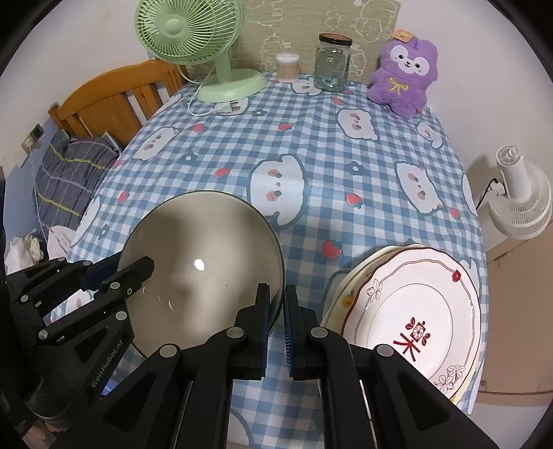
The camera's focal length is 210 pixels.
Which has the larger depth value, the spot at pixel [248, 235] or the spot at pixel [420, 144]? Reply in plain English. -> Of the spot at pixel [248, 235] and the spot at pixel [420, 144], the one sitting further away is the spot at pixel [420, 144].
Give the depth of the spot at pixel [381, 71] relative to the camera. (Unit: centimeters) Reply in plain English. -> The distance between the lens and the spot at pixel [381, 71] is 31.9 cm.
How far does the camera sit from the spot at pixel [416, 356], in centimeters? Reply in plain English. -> The spot at pixel [416, 356] lies at roughly 15.9 cm from the camera.
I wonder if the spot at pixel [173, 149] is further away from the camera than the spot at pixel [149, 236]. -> Yes
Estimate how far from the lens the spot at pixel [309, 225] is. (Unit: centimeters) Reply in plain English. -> The distance between the lens and the spot at pixel [309, 225] is 25.4 cm.
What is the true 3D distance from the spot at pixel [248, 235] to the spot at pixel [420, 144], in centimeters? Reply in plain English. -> In the real scene, the spot at pixel [248, 235] and the spot at pixel [420, 144] are separated by 39.5 cm, point to point.
